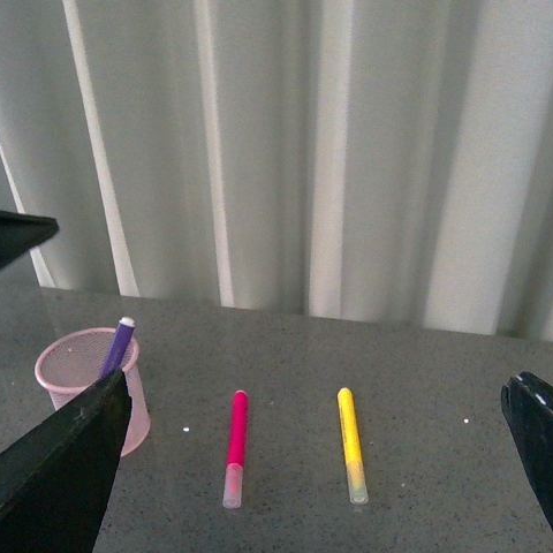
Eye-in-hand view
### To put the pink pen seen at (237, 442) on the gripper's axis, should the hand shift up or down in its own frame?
Down.

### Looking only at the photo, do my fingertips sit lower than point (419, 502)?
Nope.

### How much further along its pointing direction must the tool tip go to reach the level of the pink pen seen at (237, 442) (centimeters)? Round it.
23 cm.

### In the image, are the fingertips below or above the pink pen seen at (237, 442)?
Above.

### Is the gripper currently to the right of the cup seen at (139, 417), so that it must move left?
Yep.

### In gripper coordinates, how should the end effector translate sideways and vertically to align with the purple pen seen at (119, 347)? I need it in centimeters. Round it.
Left 14 cm and down 18 cm.

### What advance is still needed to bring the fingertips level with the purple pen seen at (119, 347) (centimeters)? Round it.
24 cm.

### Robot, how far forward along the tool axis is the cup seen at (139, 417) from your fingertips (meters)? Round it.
0.24 m.

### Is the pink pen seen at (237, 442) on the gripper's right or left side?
Left.

